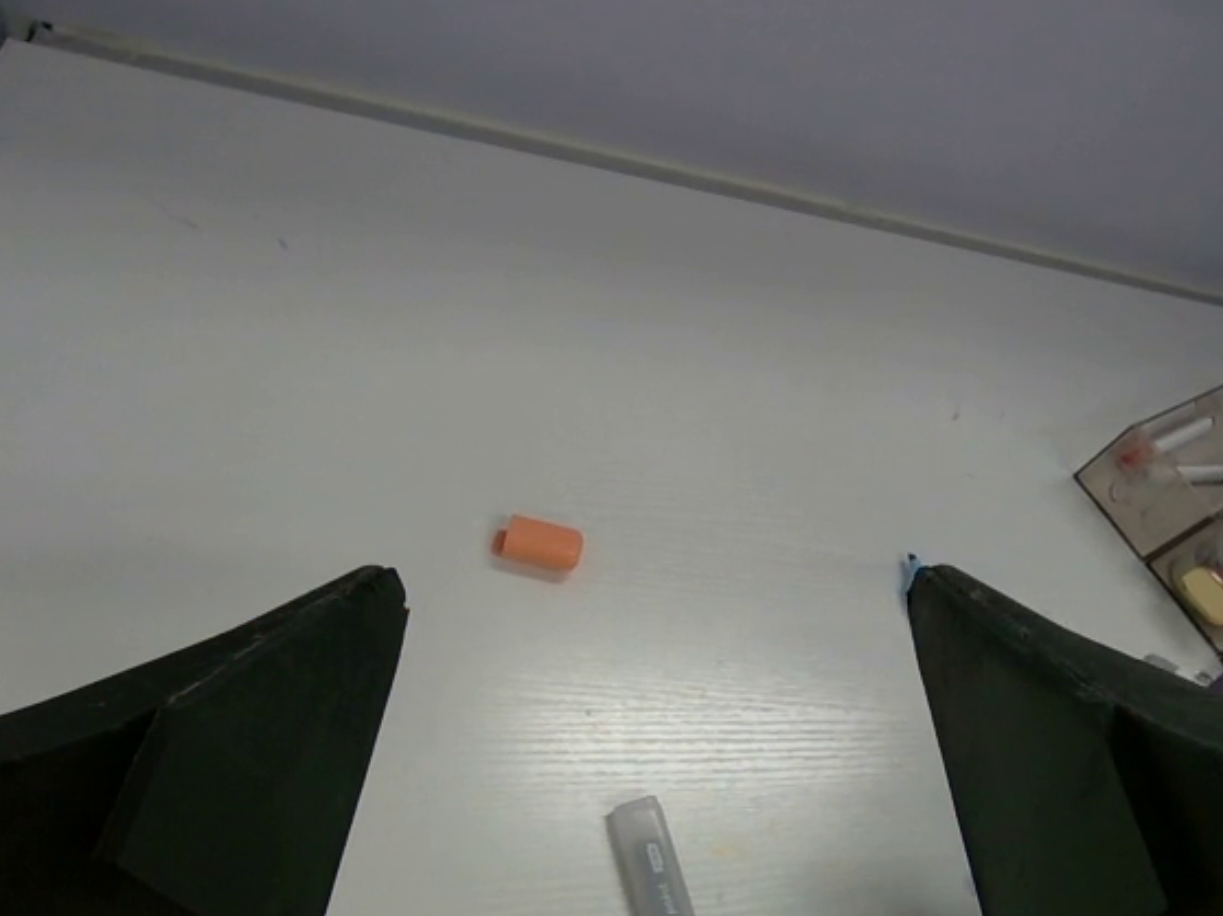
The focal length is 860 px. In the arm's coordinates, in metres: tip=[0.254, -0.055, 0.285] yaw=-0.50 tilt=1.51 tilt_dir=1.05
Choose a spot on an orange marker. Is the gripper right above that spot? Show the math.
Orange marker: pixel (641, 836)
Spot straight below the gripper: (480, 881)
Error right in the image ≈ 0.069 m
Error up in the image ≈ 0.022 m
Image right, in the arm's axes = (cos(yaw), sin(yaw)) = (cos(-0.50), sin(-0.50)) = (0.878, -0.479)
Image up, in the arm's axes = (-sin(yaw), cos(yaw)) = (0.479, 0.878)
Move = error right · image right + error up · image up = 0.069 · (0.878, -0.479) + 0.022 · (0.479, 0.878) = (0.071, -0.014) m
Target = tip + move = (0.254, -0.055) + (0.071, -0.014) = (0.325, -0.069) m
Length of the move = √(0.071² + (-0.014)²) = 0.072 m
Lined up (within 0.02 m)? 0.072 ≥ 0.02, so no
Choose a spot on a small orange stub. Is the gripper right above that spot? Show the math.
Small orange stub: pixel (538, 542)
Spot straight below the gripper: (480, 881)
Error right in the image ≈ 0.008 m
Error up in the image ≈ 0.159 m
Image right, in the arm's axes = (cos(yaw), sin(yaw)) = (cos(-0.50), sin(-0.50)) = (0.878, -0.479)
Image up, in the arm's axes = (-sin(yaw), cos(yaw)) = (0.479, 0.878)
Move = error right · image right + error up · image up = 0.008 · (0.878, -0.479) + 0.159 · (0.479, 0.878) = (0.083, 0.136) m
Target = tip + move = (0.254, -0.055) + (0.083, 0.136) = (0.337, 0.081) m
Length of the move = √(0.083² + 0.136²) = 0.159 m
Lined up (within 0.02 m)? 0.159 ≥ 0.02, so no
